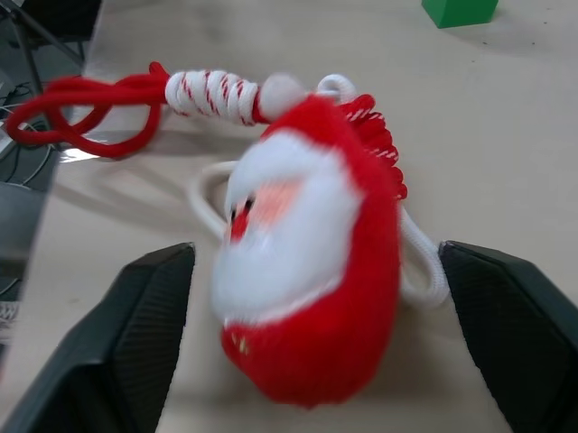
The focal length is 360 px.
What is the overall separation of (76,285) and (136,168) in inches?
2.09

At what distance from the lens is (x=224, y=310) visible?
78mm

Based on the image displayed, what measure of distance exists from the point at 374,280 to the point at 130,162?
12.0cm

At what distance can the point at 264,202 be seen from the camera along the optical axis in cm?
8.3

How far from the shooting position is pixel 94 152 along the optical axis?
0.149 meters

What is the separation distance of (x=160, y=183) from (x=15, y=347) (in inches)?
2.83

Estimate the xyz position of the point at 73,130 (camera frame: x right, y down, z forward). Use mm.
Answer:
(-88, -35, 147)

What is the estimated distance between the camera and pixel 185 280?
0.297 feet

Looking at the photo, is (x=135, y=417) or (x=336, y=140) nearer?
(x=135, y=417)

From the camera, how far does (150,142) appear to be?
6.17 inches

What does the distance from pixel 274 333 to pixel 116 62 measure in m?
0.188

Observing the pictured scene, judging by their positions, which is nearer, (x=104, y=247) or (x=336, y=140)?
(x=336, y=140)

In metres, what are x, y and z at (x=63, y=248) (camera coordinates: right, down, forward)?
(-0.081, 0.012, 0.129)

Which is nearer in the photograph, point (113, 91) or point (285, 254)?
point (285, 254)

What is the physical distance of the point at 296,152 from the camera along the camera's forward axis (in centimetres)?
8.7

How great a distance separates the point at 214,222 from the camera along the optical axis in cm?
12.8

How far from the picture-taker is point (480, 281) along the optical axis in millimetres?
81

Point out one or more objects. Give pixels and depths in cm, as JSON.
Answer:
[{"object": "toy", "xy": [307, 290], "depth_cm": 7.3}]
